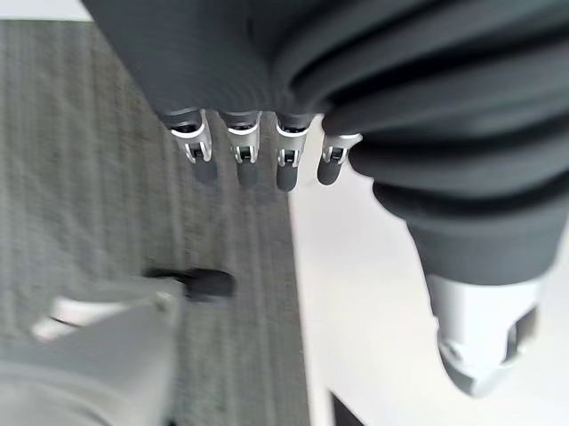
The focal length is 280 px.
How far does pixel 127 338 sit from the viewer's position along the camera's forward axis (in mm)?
216

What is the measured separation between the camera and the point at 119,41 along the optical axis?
0.06 meters

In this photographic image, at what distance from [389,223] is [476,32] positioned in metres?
0.27

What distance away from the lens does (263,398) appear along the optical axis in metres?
0.59

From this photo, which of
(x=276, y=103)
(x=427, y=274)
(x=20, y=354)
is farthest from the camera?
(x=20, y=354)

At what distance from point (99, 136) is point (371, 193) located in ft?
1.72

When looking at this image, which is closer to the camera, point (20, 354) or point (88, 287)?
point (20, 354)

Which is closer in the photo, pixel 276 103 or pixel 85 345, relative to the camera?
pixel 276 103

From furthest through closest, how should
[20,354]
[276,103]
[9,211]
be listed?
1. [9,211]
2. [20,354]
3. [276,103]

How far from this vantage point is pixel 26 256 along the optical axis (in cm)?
49.5

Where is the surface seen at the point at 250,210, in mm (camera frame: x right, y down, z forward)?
(-89, -41, 600)

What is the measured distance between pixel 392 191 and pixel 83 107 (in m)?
0.66

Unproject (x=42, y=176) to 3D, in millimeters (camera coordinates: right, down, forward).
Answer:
(-456, -98, 507)

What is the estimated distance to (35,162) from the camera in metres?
0.51

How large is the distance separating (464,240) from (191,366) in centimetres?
60.1

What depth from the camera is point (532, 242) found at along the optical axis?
0.242 feet

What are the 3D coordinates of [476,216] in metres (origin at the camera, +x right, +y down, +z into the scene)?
(0.043, -0.003, 0.065)

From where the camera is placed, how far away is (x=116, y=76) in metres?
0.54

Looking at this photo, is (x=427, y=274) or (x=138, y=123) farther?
(x=138, y=123)

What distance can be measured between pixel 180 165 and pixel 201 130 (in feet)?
1.65

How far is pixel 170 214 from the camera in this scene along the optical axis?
55.9cm

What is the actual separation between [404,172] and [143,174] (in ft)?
1.92

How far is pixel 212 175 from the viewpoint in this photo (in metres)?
0.16
